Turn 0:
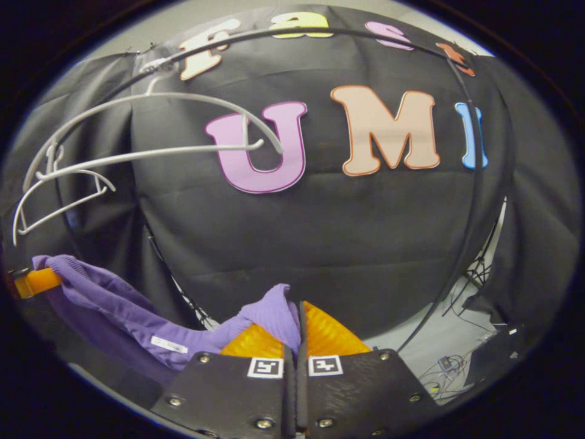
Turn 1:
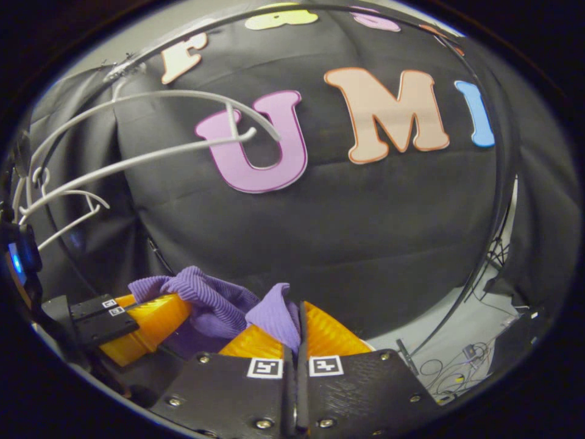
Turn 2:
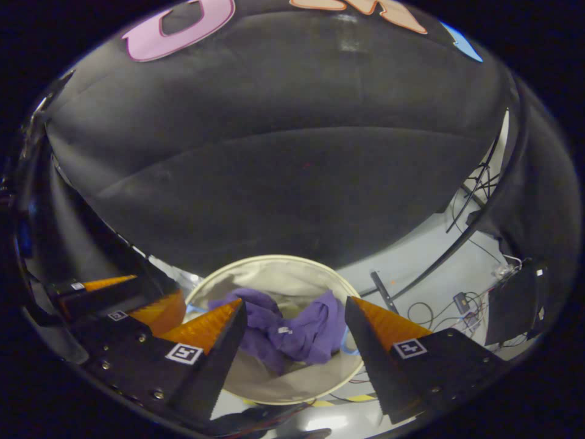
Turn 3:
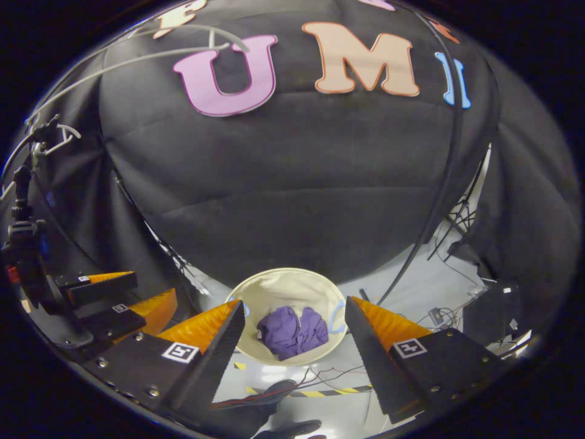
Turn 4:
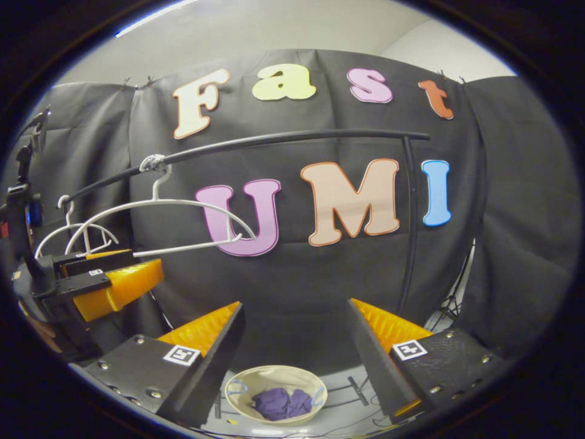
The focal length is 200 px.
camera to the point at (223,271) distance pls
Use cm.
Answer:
approximately 65.6 centimeters
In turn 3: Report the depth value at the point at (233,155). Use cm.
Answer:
approximately 51.5 centimeters
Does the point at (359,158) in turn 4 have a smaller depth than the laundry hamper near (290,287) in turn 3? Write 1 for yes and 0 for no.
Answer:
1
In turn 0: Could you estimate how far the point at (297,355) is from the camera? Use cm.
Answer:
approximately 7.3 centimeters
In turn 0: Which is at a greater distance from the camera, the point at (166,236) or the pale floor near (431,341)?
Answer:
the pale floor near (431,341)
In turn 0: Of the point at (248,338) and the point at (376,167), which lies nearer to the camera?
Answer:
the point at (248,338)
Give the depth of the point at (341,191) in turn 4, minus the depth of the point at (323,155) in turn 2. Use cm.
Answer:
20.5 centimeters
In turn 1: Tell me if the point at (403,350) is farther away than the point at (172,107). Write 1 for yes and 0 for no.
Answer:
1
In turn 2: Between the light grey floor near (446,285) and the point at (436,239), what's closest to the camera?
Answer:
the light grey floor near (446,285)
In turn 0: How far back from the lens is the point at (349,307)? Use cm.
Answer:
approximately 73.1 centimeters
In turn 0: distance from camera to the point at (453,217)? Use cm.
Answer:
approximately 54.8 centimeters
